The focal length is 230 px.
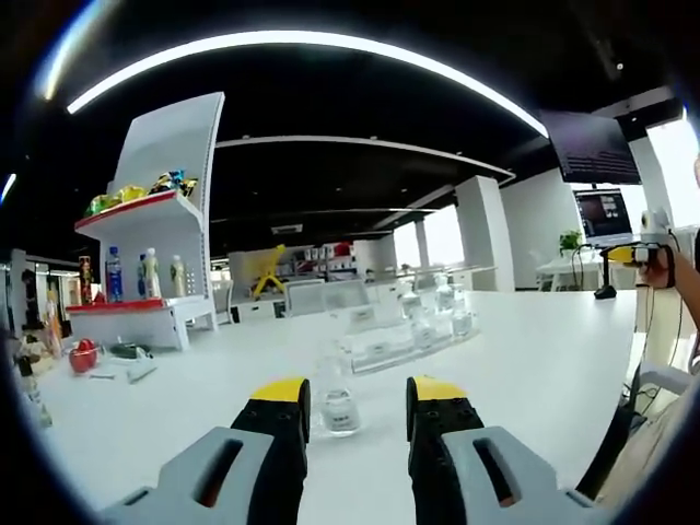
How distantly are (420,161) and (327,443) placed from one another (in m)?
4.205

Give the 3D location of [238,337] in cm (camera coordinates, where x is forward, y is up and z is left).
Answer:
(75.4, -26.5, 44.2)

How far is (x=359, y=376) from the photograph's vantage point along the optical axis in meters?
0.385

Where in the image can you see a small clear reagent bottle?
(339, 407)

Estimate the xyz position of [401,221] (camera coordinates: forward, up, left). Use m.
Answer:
(5.783, 1.158, -1.151)

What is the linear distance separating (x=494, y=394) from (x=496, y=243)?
455.9cm

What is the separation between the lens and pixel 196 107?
0.853 metres

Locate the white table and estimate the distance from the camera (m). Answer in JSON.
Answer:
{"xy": [526, 361], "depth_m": 0.291}

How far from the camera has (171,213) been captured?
67.2 centimetres

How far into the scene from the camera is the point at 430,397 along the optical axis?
0.248 ft

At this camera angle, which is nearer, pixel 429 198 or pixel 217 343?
pixel 217 343

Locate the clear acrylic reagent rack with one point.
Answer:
(407, 337)

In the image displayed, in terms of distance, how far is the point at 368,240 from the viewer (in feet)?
19.585

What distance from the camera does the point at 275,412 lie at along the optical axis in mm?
73

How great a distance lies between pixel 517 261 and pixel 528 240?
0.610 metres

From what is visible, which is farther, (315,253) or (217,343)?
(315,253)

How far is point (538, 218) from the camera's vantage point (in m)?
3.857

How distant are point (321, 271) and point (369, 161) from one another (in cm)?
302.9

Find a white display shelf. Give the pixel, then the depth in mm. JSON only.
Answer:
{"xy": [175, 232], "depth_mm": 783}

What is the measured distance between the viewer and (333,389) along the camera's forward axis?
22.1 centimetres
